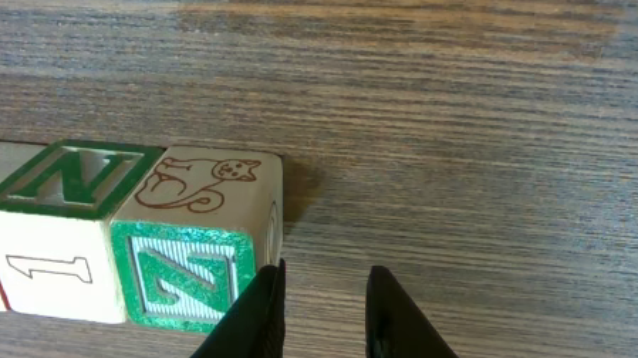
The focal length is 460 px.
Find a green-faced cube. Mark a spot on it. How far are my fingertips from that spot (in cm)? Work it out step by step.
Where the fingertips would meet: at (324, 287), depth ≈ 9.5 cm
Green-faced cube: at (198, 219), depth ≈ 9.1 cm
Ahead = object depth - fingertip depth = 9.1 - 9.5 = -0.4 cm
Right of the fingertips ≈ -2.5 cm
Down from the fingertips ≈ -1.5 cm
Total distance = √(ahead² + right² + down²) = √((-0.4)² + (-2.5)² + (-1.5)²) = 2.9 cm
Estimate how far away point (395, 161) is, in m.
0.111
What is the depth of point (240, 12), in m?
0.099
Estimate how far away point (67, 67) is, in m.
0.109
